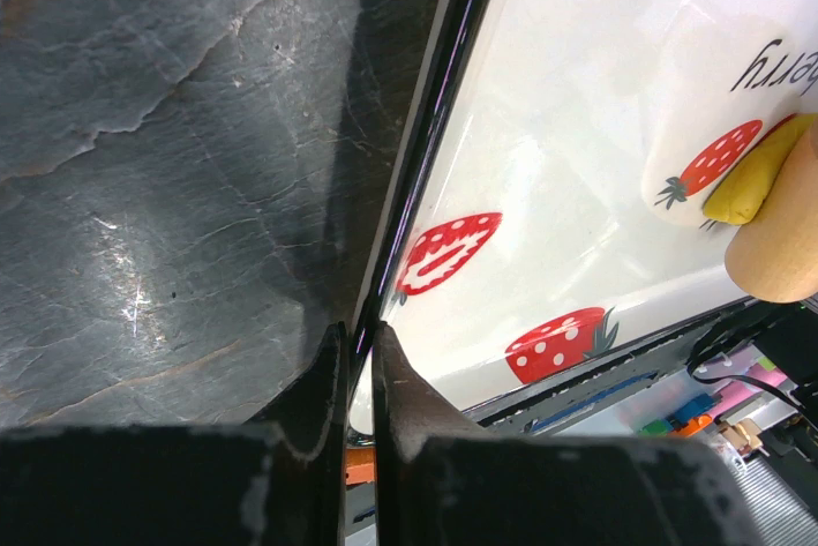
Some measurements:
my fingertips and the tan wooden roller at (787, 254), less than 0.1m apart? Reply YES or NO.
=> NO
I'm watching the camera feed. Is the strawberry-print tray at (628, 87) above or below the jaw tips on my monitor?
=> above
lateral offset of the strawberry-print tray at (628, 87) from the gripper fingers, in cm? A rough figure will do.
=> right by 7cm
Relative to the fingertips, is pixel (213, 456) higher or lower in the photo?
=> lower
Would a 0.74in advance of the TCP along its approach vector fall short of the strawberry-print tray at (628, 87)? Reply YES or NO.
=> YES
